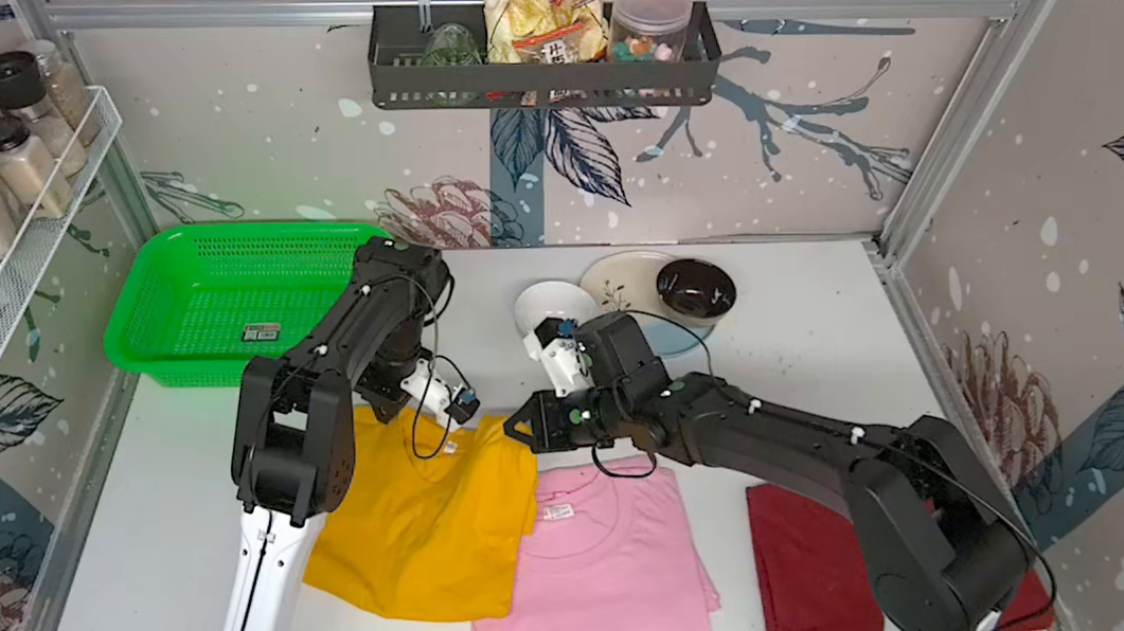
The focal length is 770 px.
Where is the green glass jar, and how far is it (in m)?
(446, 41), 0.915 m
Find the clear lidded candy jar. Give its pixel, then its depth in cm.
(650, 15), 83.2 cm
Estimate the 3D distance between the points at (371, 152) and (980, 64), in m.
0.83
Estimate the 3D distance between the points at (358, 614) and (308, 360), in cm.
35.9
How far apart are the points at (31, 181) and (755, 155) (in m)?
0.97
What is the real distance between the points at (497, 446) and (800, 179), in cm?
69.3
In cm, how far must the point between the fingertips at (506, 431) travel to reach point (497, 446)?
2.1
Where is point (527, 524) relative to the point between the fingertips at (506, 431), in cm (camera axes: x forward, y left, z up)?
-1.6, -2.3, -10.6
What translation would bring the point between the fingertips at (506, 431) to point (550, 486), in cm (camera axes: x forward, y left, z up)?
6.0, -5.6, -7.9
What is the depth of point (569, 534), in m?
0.91
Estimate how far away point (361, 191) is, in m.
1.21
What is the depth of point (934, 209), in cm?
117.7
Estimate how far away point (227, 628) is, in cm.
65.9
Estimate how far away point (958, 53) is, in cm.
104.5
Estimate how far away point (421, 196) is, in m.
1.22
